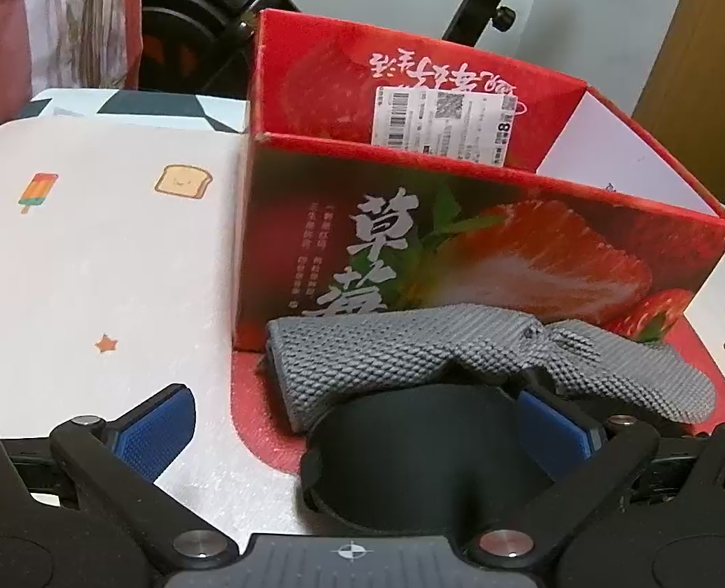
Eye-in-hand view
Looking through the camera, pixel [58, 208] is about 322 mm away.
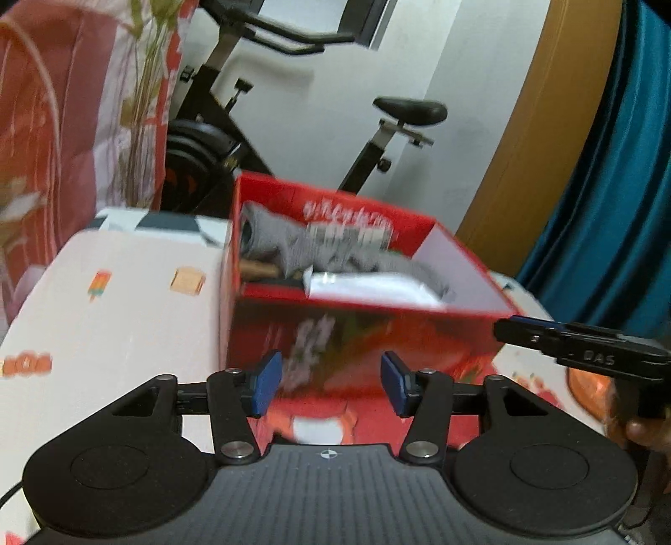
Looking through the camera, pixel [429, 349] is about 277 mm away.
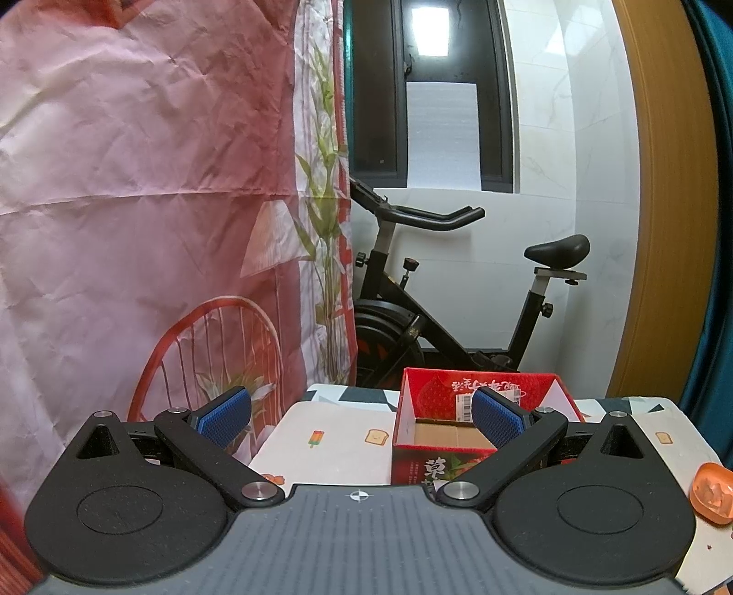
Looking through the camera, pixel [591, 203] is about 1058 mm away.
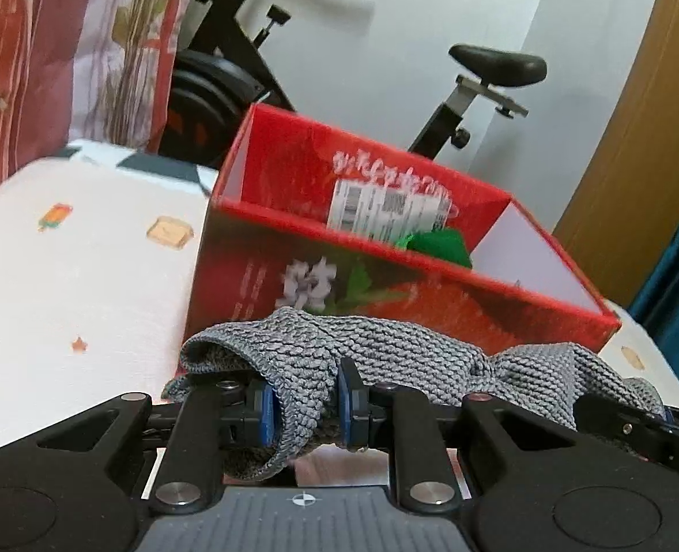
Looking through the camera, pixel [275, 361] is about 121 mm away.
